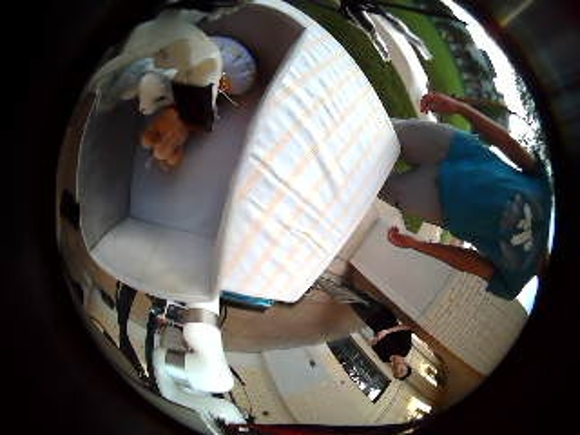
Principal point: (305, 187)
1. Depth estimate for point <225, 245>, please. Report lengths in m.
0.111 meters
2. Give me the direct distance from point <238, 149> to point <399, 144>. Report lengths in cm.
55.7 centimeters
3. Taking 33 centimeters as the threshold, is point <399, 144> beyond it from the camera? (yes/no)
Yes
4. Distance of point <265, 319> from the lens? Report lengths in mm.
1490 millimeters
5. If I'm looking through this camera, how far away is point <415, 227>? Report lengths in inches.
100.9 inches
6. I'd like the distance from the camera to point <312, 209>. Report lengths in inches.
13.4 inches
